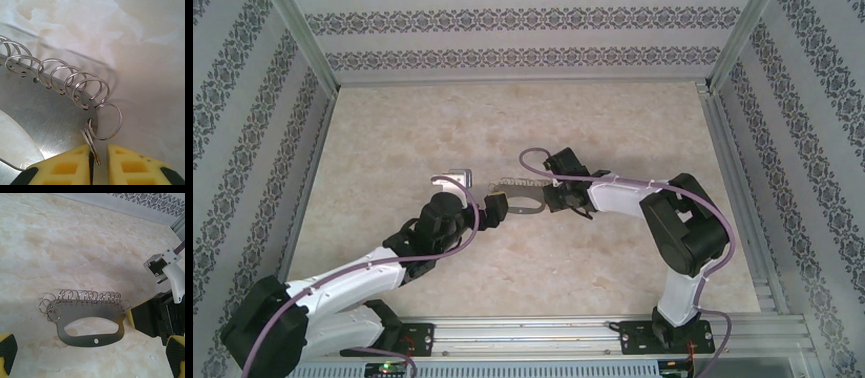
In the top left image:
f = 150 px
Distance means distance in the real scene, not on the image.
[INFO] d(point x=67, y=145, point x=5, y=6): 4.3 inches
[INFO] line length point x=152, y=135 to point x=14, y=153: 3.6 inches
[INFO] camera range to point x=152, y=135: 3.7 inches
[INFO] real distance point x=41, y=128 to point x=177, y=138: 3.4 inches
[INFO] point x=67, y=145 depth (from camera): 3.9 inches
